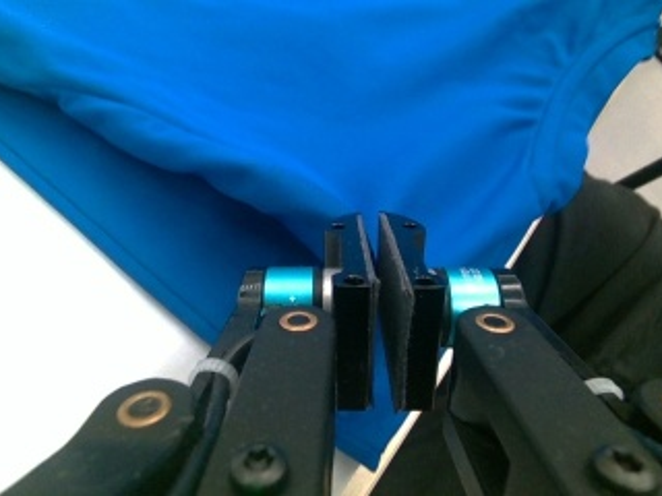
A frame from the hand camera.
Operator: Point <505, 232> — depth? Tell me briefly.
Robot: Approximately 5.9 in.
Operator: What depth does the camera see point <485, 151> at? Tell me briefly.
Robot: Looks like 6.5 in.
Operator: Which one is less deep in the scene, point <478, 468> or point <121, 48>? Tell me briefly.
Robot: It's point <478, 468>.
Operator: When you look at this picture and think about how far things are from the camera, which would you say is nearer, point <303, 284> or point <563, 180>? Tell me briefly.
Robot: Going with point <303, 284>.
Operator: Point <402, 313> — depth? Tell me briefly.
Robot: Close to 3.2 in.
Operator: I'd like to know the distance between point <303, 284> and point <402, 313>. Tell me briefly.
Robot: About 0.8 in.
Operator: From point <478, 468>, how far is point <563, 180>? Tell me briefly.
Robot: Estimated: 5.0 in.
